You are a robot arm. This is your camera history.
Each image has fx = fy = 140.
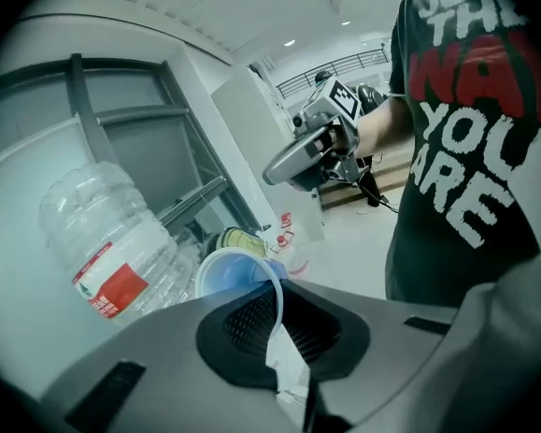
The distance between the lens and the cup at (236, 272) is 0.12 metres.
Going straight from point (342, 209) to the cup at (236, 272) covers 1.93 metres.
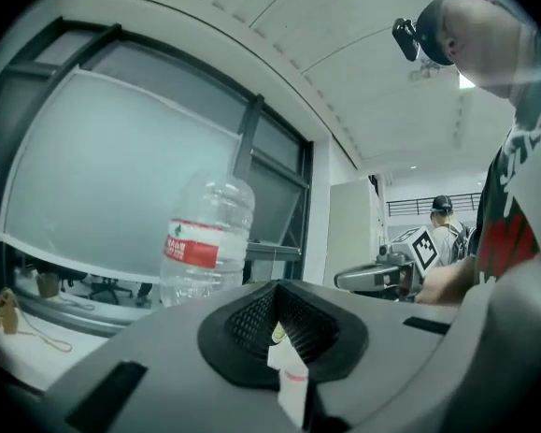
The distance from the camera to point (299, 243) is 1.51 metres.
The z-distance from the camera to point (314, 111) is 1.37 metres.
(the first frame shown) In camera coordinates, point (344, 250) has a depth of 1.27 metres.
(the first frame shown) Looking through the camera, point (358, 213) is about 1.54 metres away.
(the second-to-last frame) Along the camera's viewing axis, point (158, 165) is 0.88 metres out.
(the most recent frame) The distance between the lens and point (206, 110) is 0.95 metres.
